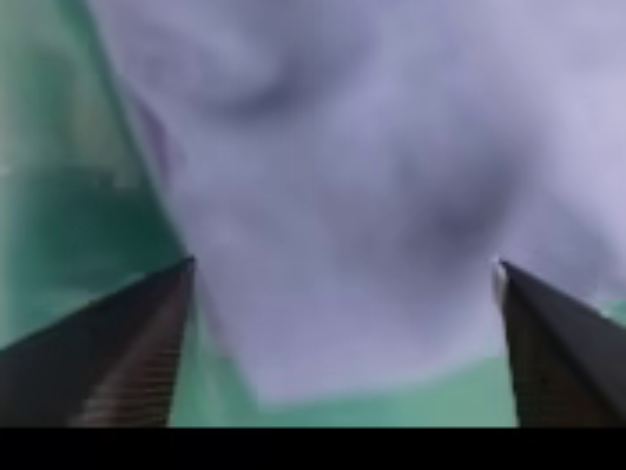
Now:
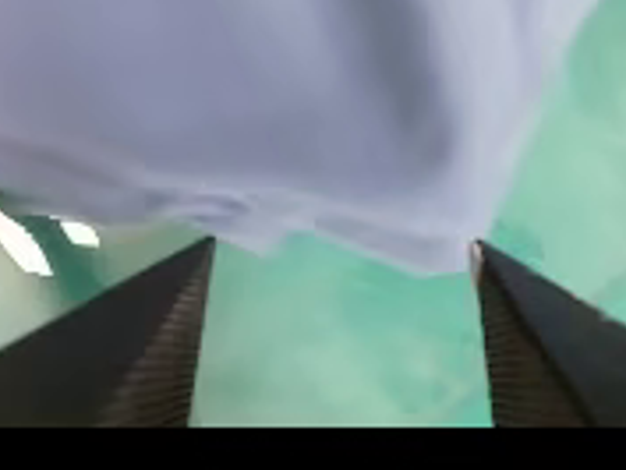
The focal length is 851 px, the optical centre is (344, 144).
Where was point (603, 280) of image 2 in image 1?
out of view
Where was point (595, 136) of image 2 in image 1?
out of view
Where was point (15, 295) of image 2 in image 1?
out of view
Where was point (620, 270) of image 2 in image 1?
out of view
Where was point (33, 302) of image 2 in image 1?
out of view
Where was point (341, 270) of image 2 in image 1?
out of view
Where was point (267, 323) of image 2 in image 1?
out of view
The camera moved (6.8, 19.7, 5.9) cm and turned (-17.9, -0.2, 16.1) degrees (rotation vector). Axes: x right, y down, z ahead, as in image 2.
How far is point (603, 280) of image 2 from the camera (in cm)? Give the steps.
Same point in image 1: out of view, so can't triangulate
Estimated depth ≈ 39.8 cm
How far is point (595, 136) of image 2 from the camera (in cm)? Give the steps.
Same point in image 1: out of view, so can't triangulate
Estimated depth ≈ 38.0 cm
